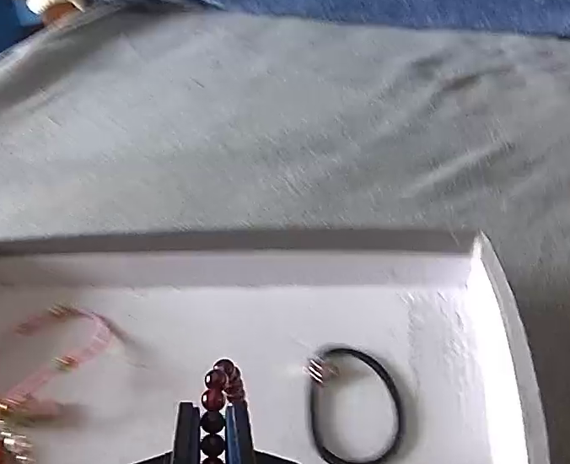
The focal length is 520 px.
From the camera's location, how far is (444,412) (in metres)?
0.201

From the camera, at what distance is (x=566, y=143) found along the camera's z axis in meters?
0.386

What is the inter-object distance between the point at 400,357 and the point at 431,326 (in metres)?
0.024

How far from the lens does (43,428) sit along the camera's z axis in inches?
8.24

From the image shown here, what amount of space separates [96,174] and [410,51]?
1.292 ft

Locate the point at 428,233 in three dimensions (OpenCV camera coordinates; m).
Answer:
(0.069, -0.001, 0.242)

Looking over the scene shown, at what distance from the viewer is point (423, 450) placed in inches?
7.40

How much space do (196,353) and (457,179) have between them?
0.725 ft

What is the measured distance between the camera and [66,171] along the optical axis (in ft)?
1.370

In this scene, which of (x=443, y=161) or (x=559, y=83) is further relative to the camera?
(x=559, y=83)

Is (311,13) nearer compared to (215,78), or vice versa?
(215,78)

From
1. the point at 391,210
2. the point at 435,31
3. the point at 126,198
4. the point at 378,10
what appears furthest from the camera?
the point at 378,10

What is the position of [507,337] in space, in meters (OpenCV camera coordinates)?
(0.091, 0.040, 0.194)

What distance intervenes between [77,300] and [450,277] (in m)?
0.204

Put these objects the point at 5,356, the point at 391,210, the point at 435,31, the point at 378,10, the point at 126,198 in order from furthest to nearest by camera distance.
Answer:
the point at 378,10 → the point at 435,31 → the point at 126,198 → the point at 391,210 → the point at 5,356

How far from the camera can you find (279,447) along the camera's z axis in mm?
196

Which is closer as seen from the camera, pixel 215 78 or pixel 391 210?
pixel 391 210

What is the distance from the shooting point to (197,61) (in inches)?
24.15

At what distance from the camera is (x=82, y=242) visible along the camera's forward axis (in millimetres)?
270

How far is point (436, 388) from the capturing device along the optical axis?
21.0 cm

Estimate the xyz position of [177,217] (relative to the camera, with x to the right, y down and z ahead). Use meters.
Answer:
(-0.072, -0.010, 0.345)

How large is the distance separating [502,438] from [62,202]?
0.342 meters

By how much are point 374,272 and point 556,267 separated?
11.5 centimetres
